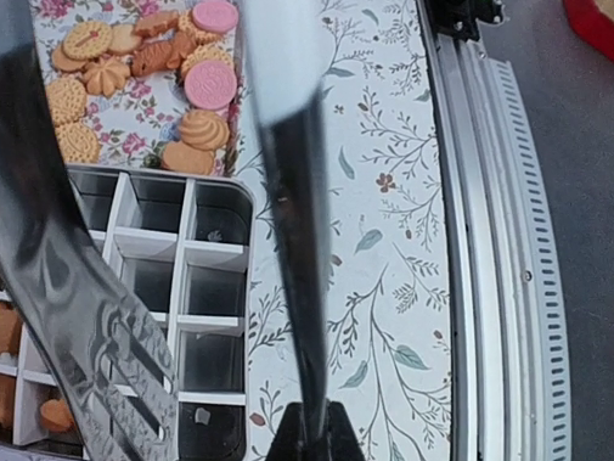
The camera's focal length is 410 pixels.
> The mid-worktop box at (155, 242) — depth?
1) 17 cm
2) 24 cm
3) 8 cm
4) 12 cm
2
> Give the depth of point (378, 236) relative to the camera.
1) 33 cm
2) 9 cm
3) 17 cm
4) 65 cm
1
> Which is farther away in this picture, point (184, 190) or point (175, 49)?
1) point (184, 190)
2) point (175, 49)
2
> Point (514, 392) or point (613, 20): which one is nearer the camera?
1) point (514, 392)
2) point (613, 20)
1
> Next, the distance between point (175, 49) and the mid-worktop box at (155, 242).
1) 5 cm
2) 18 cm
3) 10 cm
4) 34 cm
2
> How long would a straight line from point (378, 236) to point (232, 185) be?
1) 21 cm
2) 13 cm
2
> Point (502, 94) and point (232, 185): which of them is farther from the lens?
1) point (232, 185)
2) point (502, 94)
2
